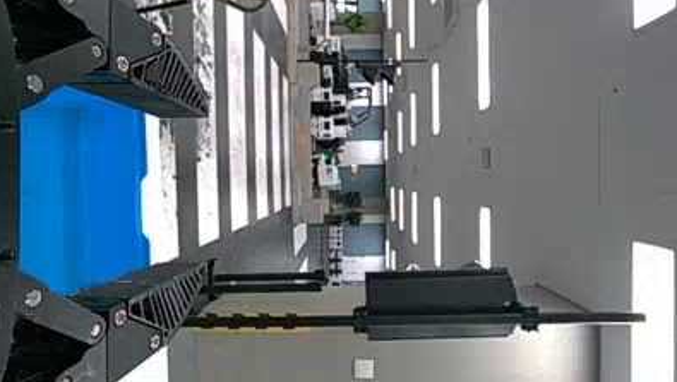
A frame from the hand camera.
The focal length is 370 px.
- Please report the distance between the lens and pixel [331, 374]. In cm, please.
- 243 centimetres.
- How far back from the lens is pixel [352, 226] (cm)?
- 1112 centimetres.
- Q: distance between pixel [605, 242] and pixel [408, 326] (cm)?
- 149 centimetres.
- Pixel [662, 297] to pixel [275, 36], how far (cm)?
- 523 centimetres.
